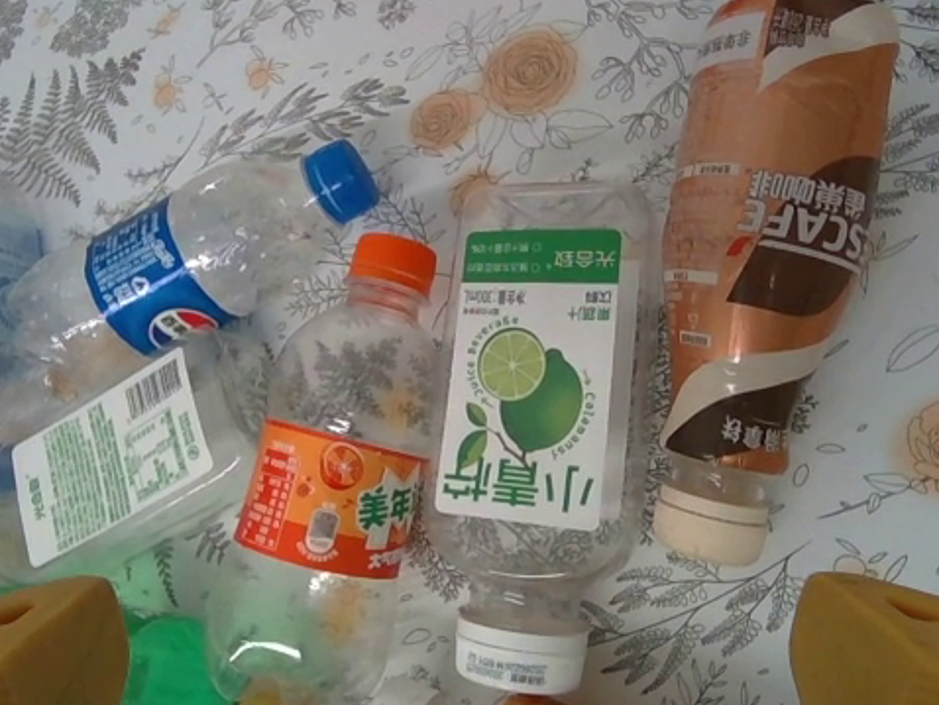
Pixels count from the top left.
| gripper translation to the brown coffee bottle at pixel <767, 238> (metres) | right: 0.084 / up: 0.002 / forward: 0.130 |
| forward fingertip travel left to the lime-label bottle at pixel <529, 403> (metres) | 0.136 |
| the orange-label bottle at pixel <338, 491> lateral offset from jaws (metres) | left: 0.037 |
| the orange-label bottle at pixel <338, 491> approach depth from the jaw tips (metres) | 0.127 |
| the lime-label bottle at pixel <529, 403> lateral side vs the fingertips | right |
